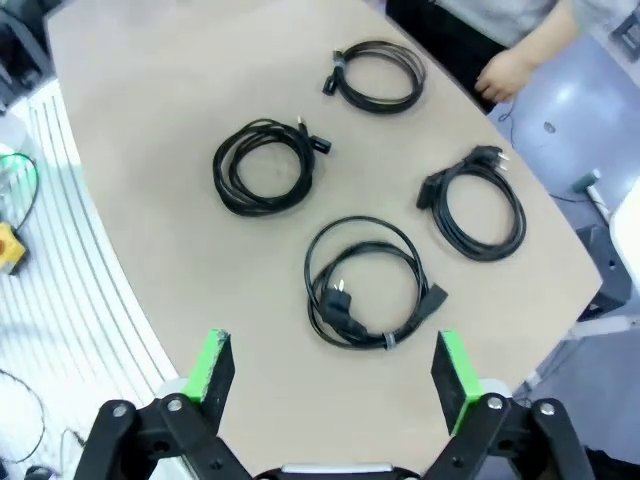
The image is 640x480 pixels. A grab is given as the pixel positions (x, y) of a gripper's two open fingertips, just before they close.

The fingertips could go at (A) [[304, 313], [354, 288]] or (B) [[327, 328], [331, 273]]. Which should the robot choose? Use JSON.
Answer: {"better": "A", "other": "off_balance"}

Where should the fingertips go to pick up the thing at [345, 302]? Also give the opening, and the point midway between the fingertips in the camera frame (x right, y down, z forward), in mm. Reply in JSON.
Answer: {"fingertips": [[330, 253], [346, 269]], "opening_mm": 28, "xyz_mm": [21, 18, 455]}

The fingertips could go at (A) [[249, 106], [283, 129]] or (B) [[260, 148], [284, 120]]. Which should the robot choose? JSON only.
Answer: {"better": "B", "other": "finger_hits_object"}

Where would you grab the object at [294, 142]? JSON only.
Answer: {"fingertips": [[208, 183], [248, 175]]}

